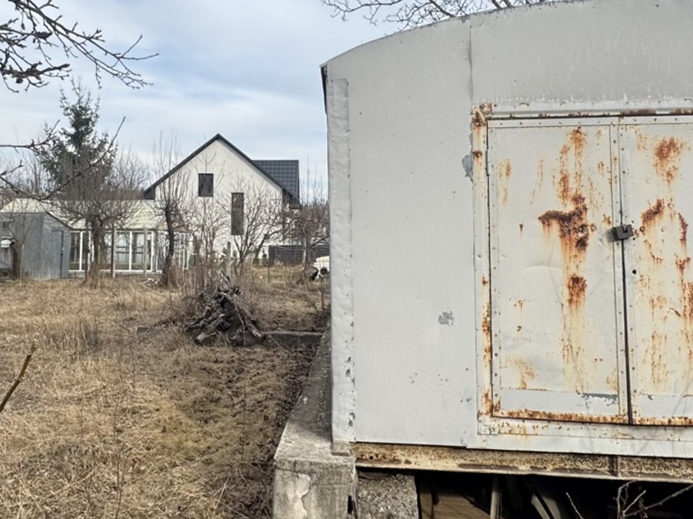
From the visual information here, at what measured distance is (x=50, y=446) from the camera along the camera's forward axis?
173 inches

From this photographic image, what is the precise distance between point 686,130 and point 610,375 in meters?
1.29

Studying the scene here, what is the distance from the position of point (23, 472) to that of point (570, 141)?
3816mm

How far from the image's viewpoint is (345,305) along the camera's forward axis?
349cm

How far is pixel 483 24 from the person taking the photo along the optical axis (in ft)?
11.3

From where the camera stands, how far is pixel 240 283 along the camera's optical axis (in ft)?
32.9

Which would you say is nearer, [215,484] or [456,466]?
[456,466]

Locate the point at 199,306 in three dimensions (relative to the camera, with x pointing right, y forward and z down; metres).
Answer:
(-2.07, 8.85, 0.66)

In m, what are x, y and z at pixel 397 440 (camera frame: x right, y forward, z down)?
(0.25, 3.51, 0.93)

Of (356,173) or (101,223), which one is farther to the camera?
(101,223)

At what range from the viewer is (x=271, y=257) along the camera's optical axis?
23946 millimetres

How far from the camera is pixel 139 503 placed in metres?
3.84

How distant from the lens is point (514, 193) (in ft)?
11.4

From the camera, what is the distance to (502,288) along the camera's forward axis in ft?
11.4

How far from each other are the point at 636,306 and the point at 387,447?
57.0 inches

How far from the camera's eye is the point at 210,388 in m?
6.31

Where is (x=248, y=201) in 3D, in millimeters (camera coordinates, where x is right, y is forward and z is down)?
(-4124, 26395, -2412)

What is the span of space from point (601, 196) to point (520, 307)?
70cm

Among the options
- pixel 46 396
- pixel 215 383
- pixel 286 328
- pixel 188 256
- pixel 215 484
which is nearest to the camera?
pixel 215 484

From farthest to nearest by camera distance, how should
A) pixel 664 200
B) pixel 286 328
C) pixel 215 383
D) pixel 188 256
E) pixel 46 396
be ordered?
pixel 188 256 > pixel 286 328 > pixel 215 383 > pixel 46 396 > pixel 664 200

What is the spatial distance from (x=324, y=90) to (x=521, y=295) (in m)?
1.54

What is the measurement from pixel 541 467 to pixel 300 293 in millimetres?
11570

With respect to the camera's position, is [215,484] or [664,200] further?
[215,484]
